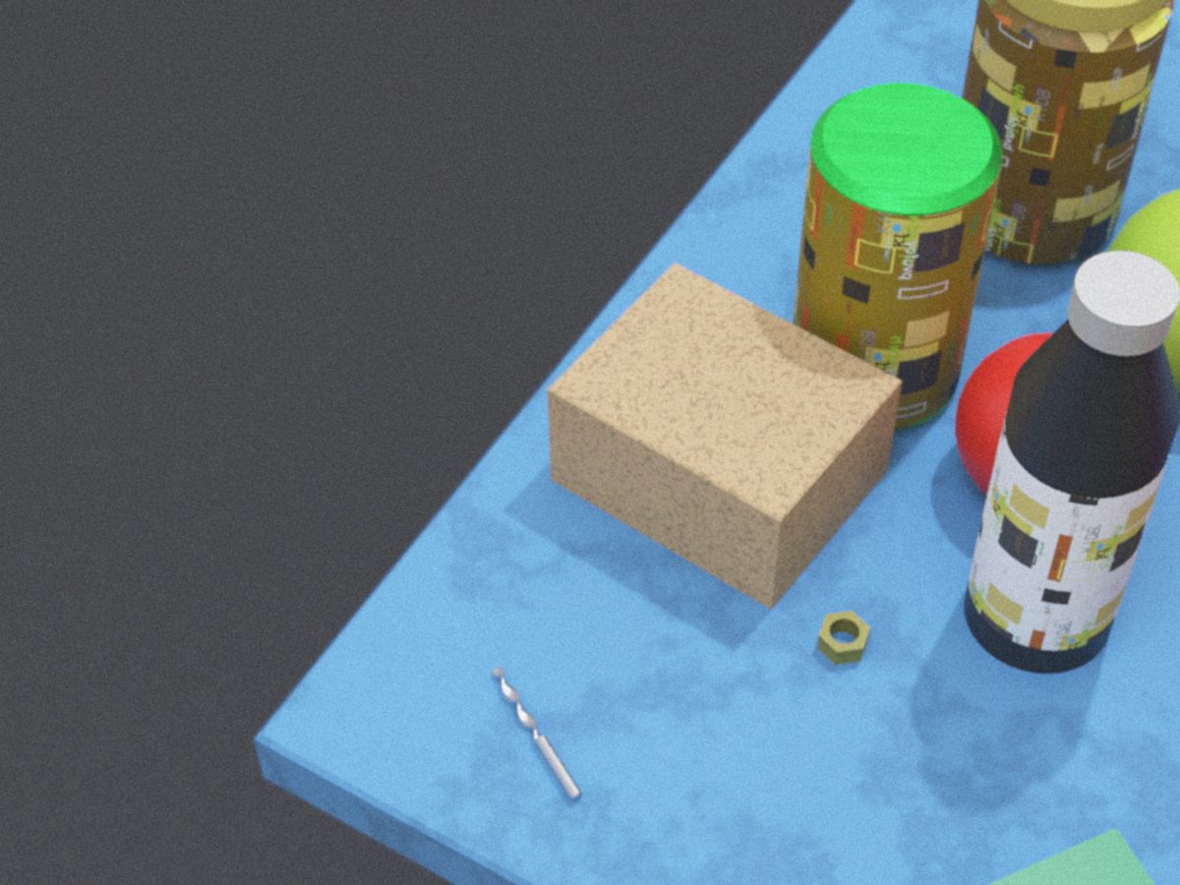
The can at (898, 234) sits 69.6cm from the camera.
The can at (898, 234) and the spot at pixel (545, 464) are 16.4cm apart.
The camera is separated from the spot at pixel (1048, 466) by 63.1cm.
